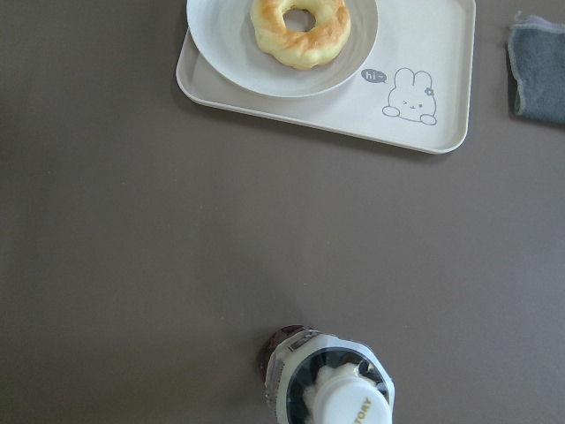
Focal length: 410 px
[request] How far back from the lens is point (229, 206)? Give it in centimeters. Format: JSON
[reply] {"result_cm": 39.5}
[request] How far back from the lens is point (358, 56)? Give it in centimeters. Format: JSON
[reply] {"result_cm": 43.3}
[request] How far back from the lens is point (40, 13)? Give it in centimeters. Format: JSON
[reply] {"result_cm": 42.7}
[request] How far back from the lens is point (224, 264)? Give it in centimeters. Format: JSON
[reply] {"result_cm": 38.1}
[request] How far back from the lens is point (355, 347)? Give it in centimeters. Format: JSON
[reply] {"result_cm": 20.9}
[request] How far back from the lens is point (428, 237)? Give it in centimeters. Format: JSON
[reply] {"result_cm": 40.6}
